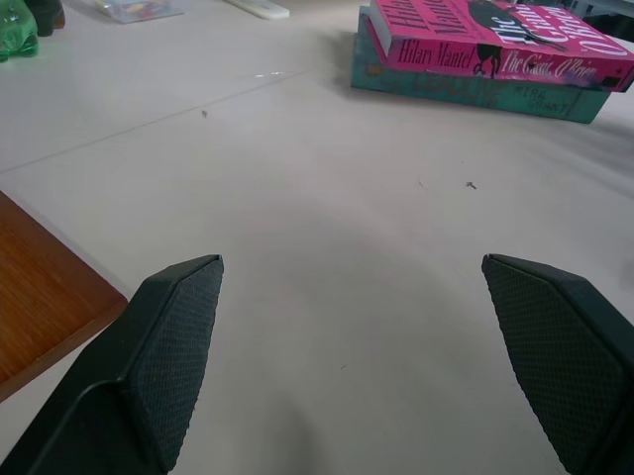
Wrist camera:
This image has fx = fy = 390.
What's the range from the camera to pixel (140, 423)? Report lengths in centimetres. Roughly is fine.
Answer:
About 6 cm from the camera.
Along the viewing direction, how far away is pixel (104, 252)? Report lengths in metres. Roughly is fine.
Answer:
It's 0.20 m away.
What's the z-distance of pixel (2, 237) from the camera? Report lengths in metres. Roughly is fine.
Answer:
I'd say 0.19 m.
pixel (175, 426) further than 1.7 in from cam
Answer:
yes
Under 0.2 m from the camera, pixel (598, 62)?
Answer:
no
